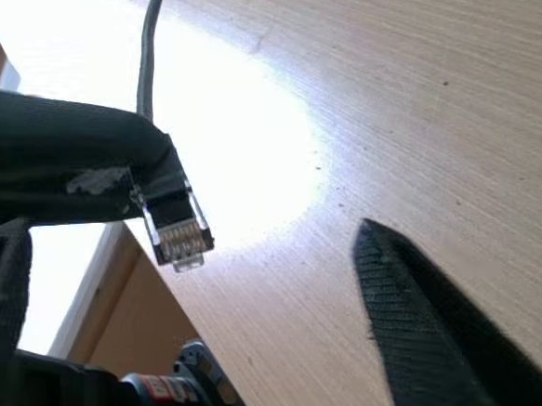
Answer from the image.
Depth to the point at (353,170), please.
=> 42.8 cm
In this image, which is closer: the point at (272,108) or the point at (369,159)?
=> the point at (369,159)
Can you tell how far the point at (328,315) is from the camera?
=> 41.2 cm
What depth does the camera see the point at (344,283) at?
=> 40.7 cm
